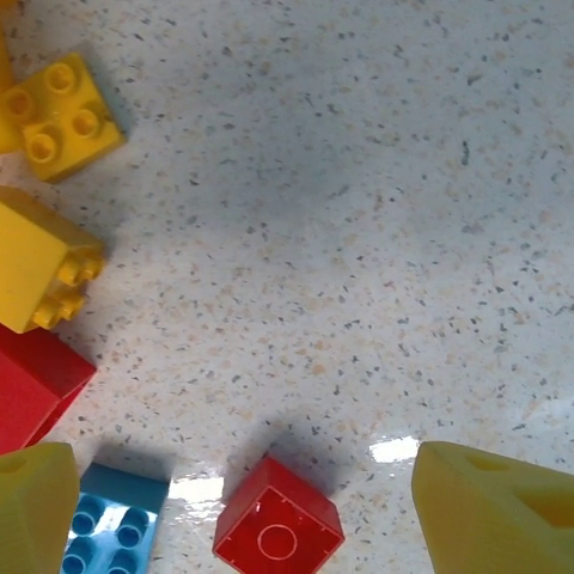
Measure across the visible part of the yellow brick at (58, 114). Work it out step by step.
Physical size ≈ 3.2 cm
Endpoints: (37, 74), (84, 164)
Size in the image = √((84 − 37)² + (164 − 74)²) = 102 px
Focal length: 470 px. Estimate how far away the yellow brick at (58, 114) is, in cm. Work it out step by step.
Depth = focal length × physical size ÷ size in the image = 470 × 3.2 ÷ 102 = 14.7 cm
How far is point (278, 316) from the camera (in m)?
0.167
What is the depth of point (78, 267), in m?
0.142
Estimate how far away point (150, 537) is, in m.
0.159
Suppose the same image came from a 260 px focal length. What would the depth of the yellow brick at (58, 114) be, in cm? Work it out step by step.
Depth = focal length × physical size ÷ size in the image = 260 × 3.2 ÷ 102 = 8.2 cm
